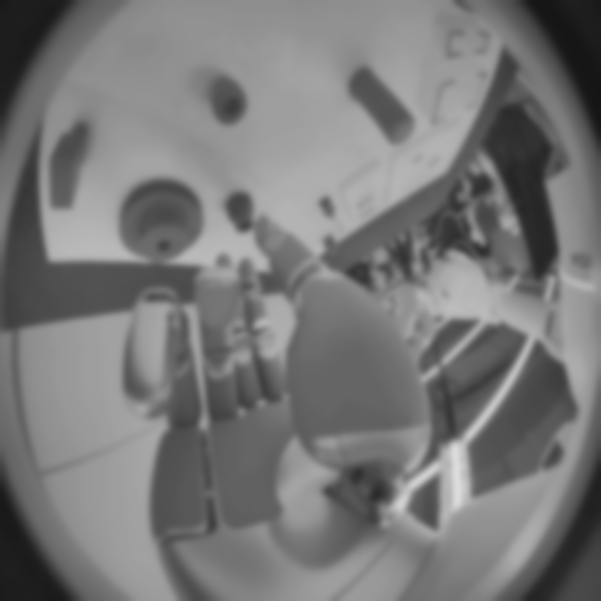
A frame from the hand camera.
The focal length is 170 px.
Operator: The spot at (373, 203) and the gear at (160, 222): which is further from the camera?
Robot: The spot at (373, 203) is deeper.
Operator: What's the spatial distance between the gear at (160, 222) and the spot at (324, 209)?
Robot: Looks like 16.7 cm.
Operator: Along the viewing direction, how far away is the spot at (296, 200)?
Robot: Looks like 16.9 cm.
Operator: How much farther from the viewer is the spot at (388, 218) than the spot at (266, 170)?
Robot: Approximately 24.1 cm.
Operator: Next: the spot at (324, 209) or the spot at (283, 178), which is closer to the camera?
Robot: The nearer one is the spot at (283, 178).
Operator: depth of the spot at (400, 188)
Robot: Maybe 21.9 cm.
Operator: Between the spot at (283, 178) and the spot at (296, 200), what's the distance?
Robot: ~3.8 cm
